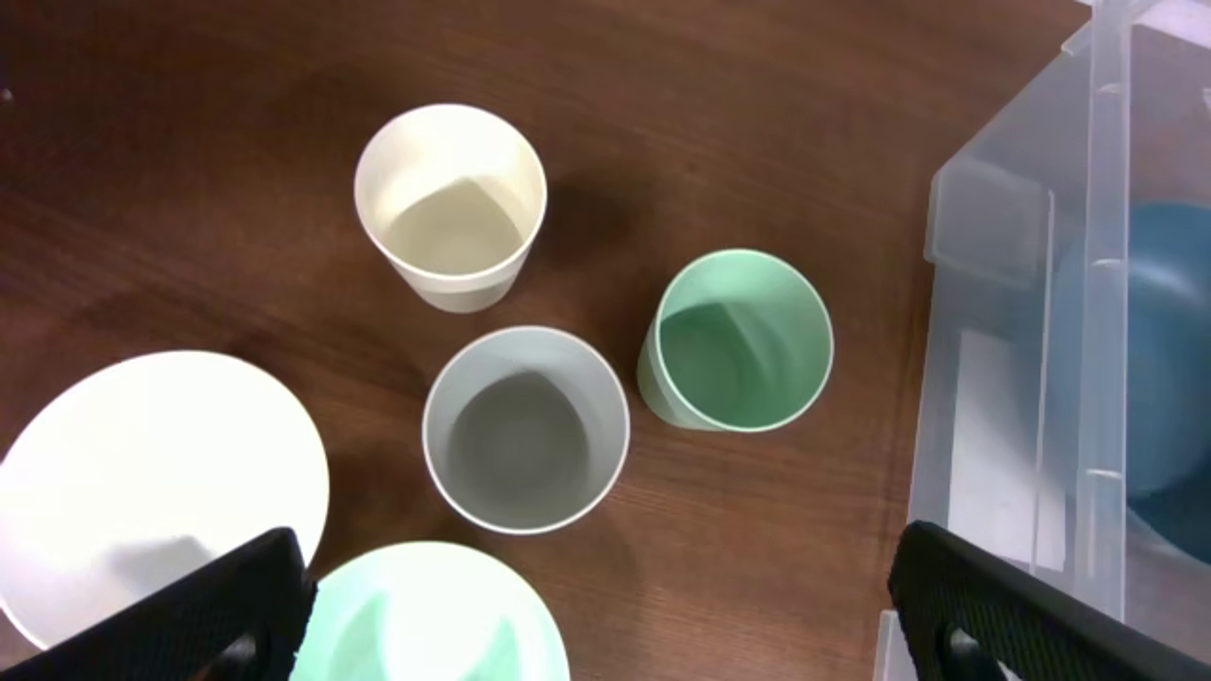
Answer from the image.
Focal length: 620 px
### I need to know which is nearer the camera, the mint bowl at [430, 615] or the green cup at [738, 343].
mint bowl

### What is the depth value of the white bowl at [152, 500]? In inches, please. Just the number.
10.7

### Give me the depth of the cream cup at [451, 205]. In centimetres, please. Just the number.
31.7

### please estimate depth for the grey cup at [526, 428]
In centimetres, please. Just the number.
30.8

